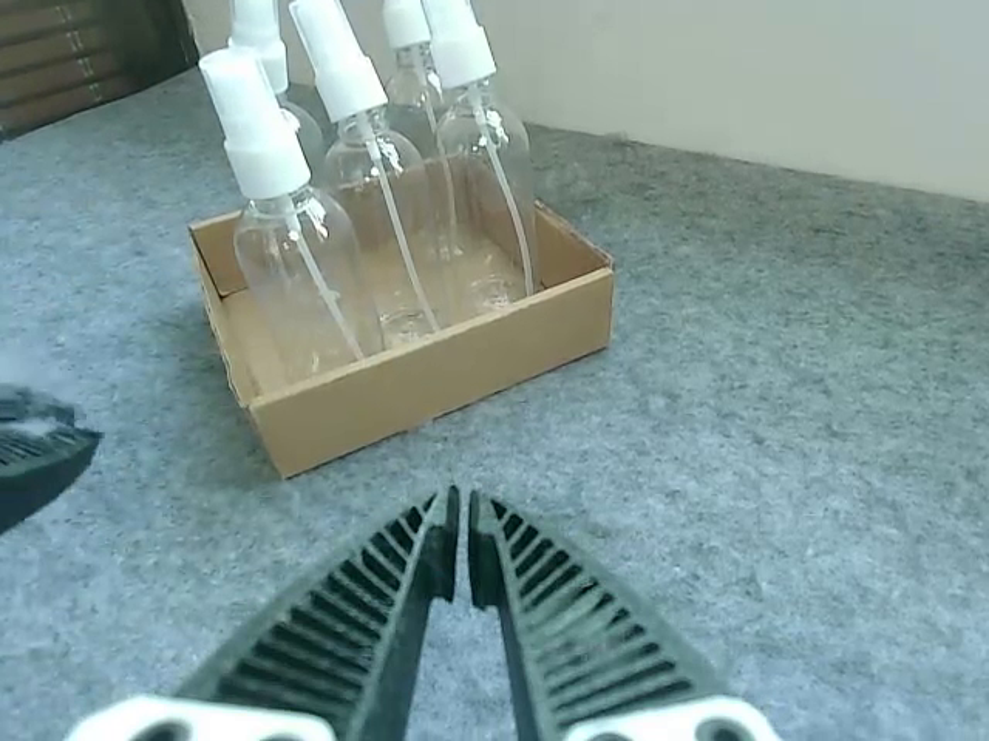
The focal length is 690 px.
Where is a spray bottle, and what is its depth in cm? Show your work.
Location: (482, 138)
Edge pixels: (447, 156), (527, 143)
Size in the image = √((527 - 447)² + (156 - 143)²) = 81 px
Real size ≈ 3.3 cm
Distance from the camera = focal length · real size / size in the image = 690 · 3.3 / 81 = 28.1 cm
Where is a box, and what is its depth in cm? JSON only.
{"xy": [317, 420], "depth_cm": 25.7}
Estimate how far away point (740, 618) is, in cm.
21.2
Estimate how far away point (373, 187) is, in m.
0.27
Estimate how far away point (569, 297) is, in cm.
27.8
